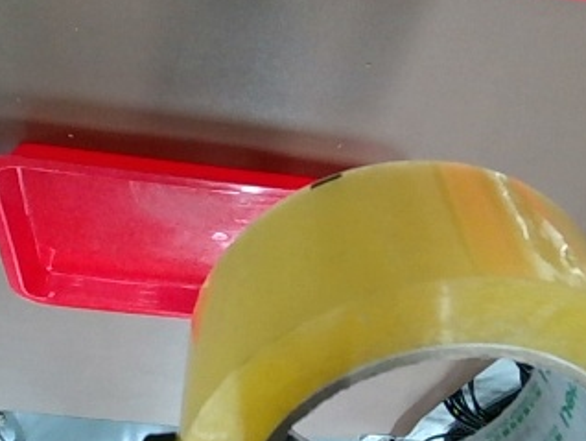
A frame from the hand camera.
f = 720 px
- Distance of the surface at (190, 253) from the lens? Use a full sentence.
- The distance from the camera to the surface at (190, 253) is 0.685 metres.
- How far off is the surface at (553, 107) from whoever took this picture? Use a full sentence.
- Looking through the camera, the surface at (553, 107) is about 0.513 metres away.
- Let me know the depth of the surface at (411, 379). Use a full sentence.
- The surface at (411, 379) appears at a camera distance of 1.034 metres.
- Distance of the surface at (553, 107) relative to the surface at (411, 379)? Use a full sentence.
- The 3D distance between the surface at (411, 379) and the surface at (553, 107) comes to 0.605 metres.
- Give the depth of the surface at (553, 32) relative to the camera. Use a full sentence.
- Along the camera's viewing axis, the surface at (553, 32) is 0.448 metres out.
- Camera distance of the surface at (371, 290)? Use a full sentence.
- The distance between the camera and the surface at (371, 290) comes out to 0.125 metres.
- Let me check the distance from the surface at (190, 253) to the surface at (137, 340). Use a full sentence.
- A straight line from the surface at (190, 253) to the surface at (137, 340) would be 0.272 metres long.
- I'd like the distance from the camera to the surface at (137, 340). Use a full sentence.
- The camera is separated from the surface at (137, 340) by 0.908 metres.
